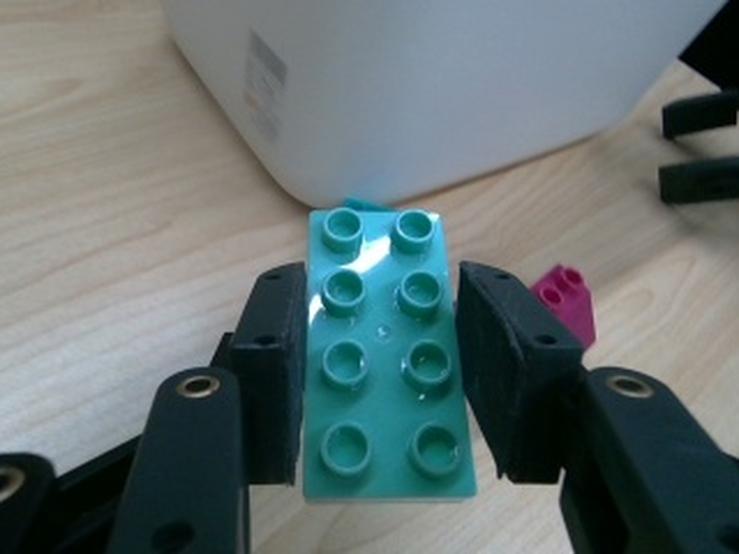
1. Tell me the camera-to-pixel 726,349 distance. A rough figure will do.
25 cm.
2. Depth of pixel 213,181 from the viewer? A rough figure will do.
21 cm.
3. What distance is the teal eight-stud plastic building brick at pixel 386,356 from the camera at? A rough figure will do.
10 cm.
